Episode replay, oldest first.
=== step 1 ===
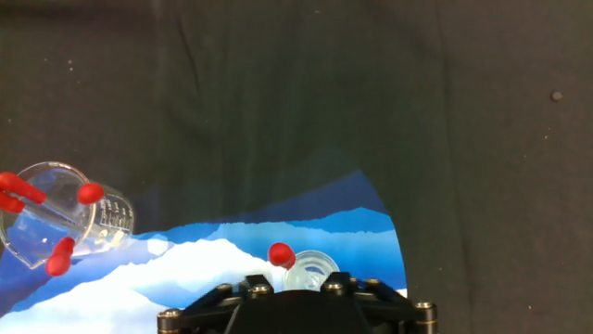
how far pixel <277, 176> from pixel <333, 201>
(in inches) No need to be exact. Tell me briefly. approx 2 inches
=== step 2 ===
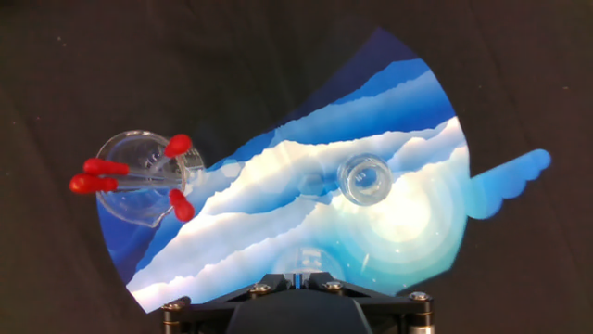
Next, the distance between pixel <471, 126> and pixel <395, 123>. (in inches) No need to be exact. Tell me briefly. 3 inches
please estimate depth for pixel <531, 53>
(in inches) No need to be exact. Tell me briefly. 16 inches or so.
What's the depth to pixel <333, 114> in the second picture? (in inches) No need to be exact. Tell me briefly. 16 inches.
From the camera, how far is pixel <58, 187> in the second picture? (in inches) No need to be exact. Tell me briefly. I'd estimate 16 inches.
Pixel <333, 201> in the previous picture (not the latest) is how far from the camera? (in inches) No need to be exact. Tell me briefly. Around 15 inches.
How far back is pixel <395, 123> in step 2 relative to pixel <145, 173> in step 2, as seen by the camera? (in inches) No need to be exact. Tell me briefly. Pixel <395, 123> in step 2 sits 2 inches further back.
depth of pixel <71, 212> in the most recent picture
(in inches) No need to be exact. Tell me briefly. About 16 inches from the camera.
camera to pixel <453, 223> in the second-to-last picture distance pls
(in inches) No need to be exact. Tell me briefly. I'd say 15 inches.
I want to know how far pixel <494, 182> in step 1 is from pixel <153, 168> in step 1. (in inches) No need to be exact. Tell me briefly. 13 inches or so.
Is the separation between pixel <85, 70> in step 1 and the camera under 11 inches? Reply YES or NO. NO
